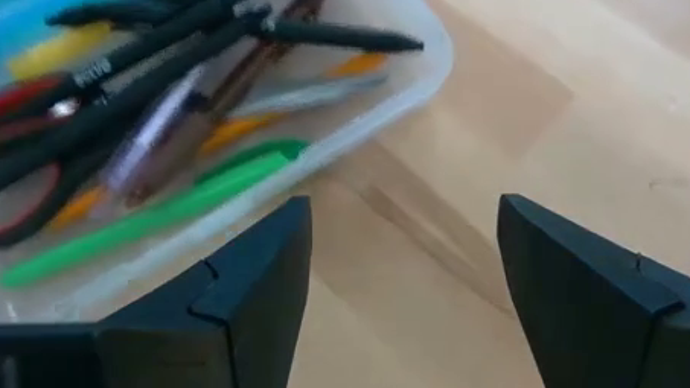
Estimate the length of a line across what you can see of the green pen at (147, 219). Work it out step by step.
Actual span ≈ 13.2 cm
Edge pixels: (14, 286), (304, 141)
Span in the image = sqrt((304 - 14)^2 + (286 - 141)^2) = 324 px
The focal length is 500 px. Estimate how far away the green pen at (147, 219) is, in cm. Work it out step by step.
Depth = focal length * actual span / span in the image = 500 * 13.2 / 324 = 20.4 cm
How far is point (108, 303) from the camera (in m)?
0.200
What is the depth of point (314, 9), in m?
0.228
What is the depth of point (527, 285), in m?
0.092
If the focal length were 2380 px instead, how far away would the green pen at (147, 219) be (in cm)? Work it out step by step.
Depth = focal length * actual span / span in the image = 2380 * 13.2 / 324 = 97.0 cm
